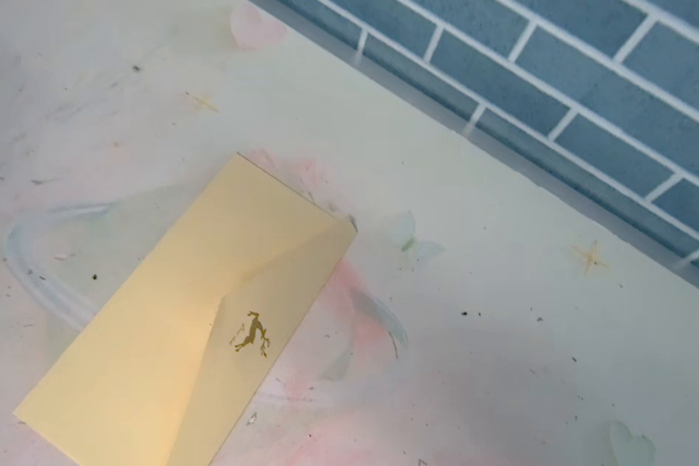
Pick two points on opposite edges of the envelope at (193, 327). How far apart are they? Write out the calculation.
Physical size ≈ 11.0 cm
Edge pixels: (129, 278), (262, 380)
Apparent size = √((262 − 129)² + (380 − 278)²) = 168 px
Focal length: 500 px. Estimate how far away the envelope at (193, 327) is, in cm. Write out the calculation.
Distance = focal length × physical size / apparent size = 500 × 11.0 / 168 = 32.7 cm
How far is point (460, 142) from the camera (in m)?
0.425
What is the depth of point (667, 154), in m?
0.380
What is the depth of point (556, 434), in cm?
33.3
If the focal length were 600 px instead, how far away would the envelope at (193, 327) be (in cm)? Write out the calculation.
Distance = focal length × physical size / apparent size = 600 × 11.0 / 168 = 39.3 cm
